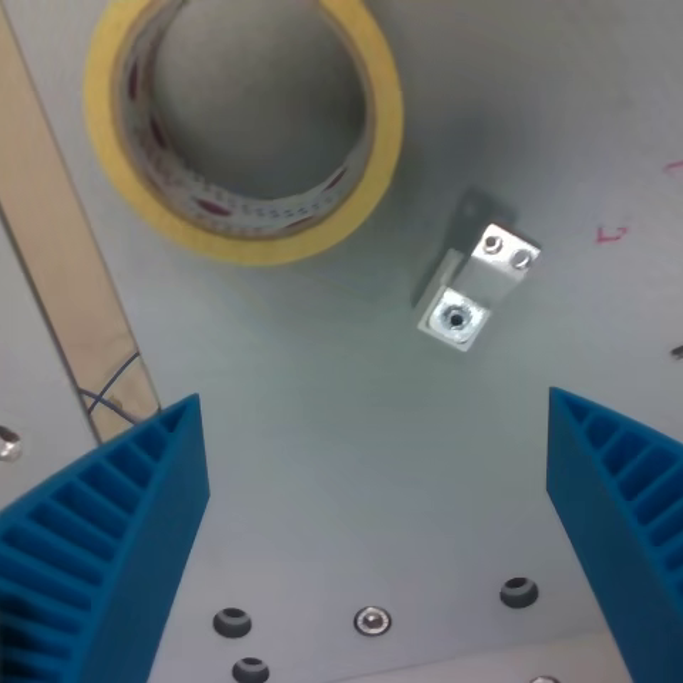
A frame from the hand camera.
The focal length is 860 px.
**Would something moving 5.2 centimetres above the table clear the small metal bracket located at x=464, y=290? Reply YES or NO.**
YES

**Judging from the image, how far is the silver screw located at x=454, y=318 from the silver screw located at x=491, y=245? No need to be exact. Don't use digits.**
three centimetres

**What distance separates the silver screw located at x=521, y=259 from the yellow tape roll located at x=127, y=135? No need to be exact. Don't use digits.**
fourteen centimetres

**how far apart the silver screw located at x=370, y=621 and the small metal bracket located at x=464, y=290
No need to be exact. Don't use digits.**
eighteen centimetres

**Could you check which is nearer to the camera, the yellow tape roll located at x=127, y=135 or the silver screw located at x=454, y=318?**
the yellow tape roll

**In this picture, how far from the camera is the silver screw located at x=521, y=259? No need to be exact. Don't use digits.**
thirty-one centimetres

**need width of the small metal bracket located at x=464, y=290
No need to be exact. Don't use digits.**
three centimetres

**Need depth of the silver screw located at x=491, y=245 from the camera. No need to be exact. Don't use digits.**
thirty-one centimetres

